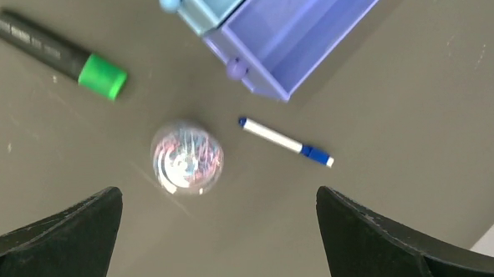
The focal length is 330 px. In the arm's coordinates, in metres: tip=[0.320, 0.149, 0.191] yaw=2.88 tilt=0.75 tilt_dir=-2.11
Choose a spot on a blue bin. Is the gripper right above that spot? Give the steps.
Blue bin: at (294, 19)
Where the gripper would land: (182, 151)
Error right in the image ≈ 0.112 m
Error up in the image ≈ 0.118 m
Image right, in the arm's axes = (cos(yaw), sin(yaw)) = (cos(2.88), sin(2.88)) = (-0.966, 0.259)
Image up, in the arm's axes = (-sin(yaw), cos(yaw)) = (-0.259, -0.966)
Move = error right · image right + error up · image up = 0.112 · (-0.966, 0.259) + 0.118 · (-0.259, -0.966) = (-0.139, -0.085) m
Goal = tip + move = (0.320, 0.149) + (-0.139, -0.085) = (0.181, 0.064) m
Distance to move = √((-0.139)² + (-0.085)²) = 0.163 m
Lined up (within 0.02 m)? 0.163 ≥ 0.02, so no
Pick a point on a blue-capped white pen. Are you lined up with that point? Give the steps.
Blue-capped white pen: at (318, 155)
Where the gripper would land: (182, 151)
Error right in the image ≈ 0.147 m
Error up in the image ≈ -0.015 m
Image right, in the arm's axes = (cos(yaw), sin(yaw)) = (cos(2.88), sin(2.88)) = (-0.966, 0.259)
Image up, in the arm's axes = (-sin(yaw), cos(yaw)) = (-0.259, -0.966)
Move = error right · image right + error up · image up = 0.147 · (-0.966, 0.259) + (-0.015) · (-0.259, -0.966) = (-0.138, 0.053) m
Goal = tip + move = (0.320, 0.149) + (-0.138, 0.053) = (0.182, 0.202) m
Distance to move = √((-0.138)² + 0.053²) = 0.148 m
Lined up (within 0.02 m)? 0.148 ≥ 0.02, so no
